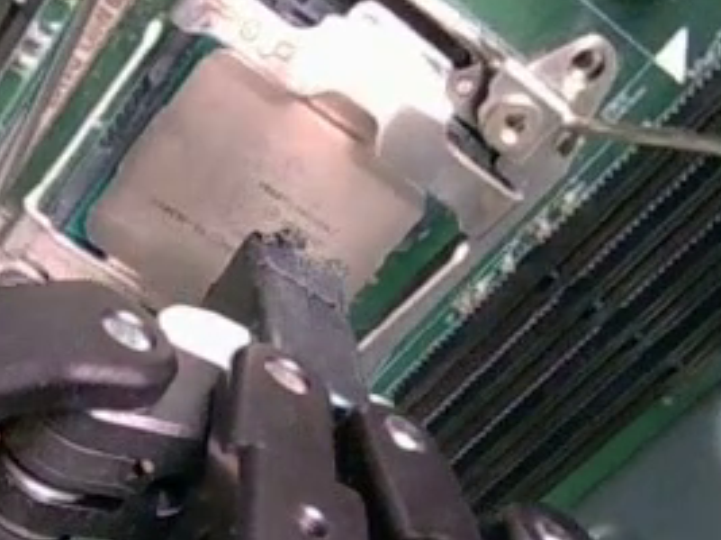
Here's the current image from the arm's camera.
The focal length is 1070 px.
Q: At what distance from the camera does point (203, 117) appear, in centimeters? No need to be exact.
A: 16
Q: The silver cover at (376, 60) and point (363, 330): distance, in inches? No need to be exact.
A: 2
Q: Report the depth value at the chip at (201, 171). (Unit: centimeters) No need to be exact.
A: 16
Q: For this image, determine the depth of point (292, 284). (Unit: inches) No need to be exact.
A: 6
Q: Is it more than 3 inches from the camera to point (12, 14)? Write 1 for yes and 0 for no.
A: 1
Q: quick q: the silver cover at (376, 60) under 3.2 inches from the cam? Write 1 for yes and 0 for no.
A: 0
